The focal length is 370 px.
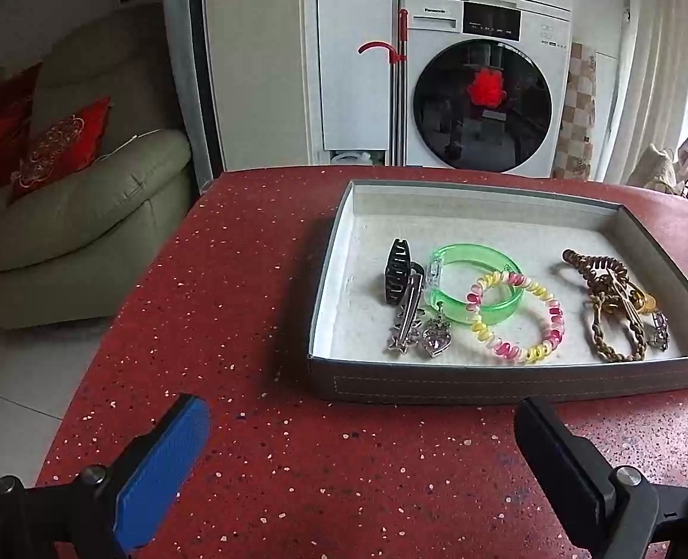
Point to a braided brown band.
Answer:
(616,337)

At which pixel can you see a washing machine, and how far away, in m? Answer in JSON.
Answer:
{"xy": [482, 81], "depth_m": 1.031}

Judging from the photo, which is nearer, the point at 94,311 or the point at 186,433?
the point at 186,433

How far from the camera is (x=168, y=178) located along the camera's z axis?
855 millimetres

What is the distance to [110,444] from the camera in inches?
6.77

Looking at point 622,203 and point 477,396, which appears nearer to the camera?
point 477,396

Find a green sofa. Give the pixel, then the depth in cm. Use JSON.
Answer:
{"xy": [77, 218], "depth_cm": 69.7}

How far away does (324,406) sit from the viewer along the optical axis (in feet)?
0.63

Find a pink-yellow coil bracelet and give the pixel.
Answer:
(515, 325)

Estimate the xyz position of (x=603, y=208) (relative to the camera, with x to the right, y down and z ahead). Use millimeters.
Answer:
(267, -76, 307)

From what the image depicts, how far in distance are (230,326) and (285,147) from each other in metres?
0.83

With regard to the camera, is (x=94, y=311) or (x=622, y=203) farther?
(x=94, y=311)

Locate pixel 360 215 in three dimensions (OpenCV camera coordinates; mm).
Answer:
(16, -62, 350)

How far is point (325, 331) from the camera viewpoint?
218 mm

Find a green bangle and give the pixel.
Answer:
[476, 281]

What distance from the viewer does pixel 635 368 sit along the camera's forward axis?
0.15 metres

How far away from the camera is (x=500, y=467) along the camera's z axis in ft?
0.51

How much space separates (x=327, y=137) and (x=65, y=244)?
0.93 metres

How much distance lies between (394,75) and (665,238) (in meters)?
0.82

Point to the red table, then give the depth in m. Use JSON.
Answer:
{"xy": [297, 480], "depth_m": 0.159}

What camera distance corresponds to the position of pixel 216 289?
0.28 meters

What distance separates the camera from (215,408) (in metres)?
0.19

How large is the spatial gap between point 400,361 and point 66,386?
1.10 meters
